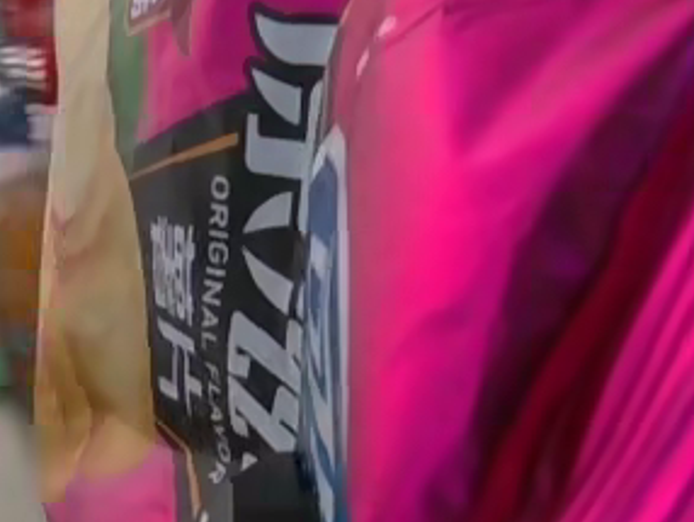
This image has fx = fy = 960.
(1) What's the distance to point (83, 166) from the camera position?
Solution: 14.3 centimetres.
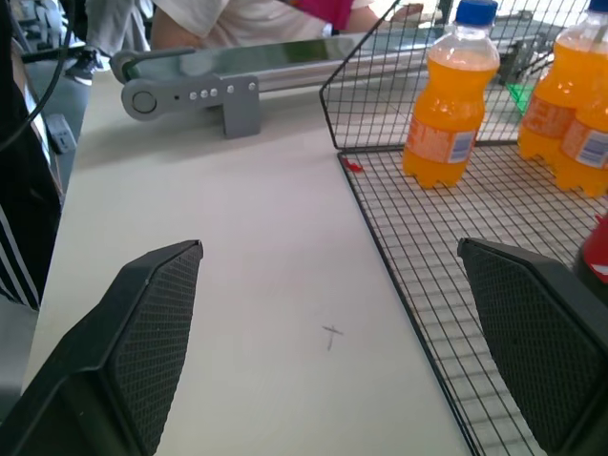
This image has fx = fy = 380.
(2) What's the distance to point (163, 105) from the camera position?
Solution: 37.7 centimetres.
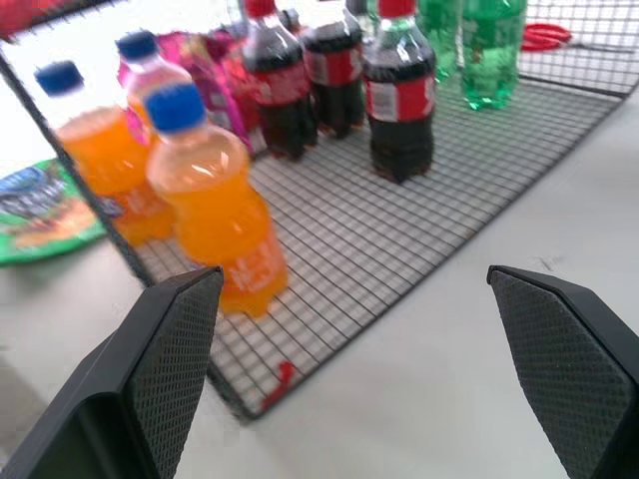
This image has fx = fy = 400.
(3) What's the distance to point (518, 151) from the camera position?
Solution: 38.1 centimetres.
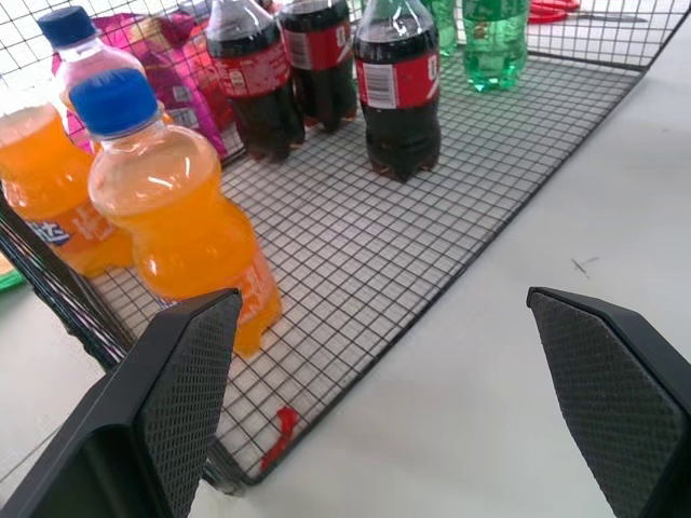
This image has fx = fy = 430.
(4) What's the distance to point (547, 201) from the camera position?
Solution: 30.6 centimetres.
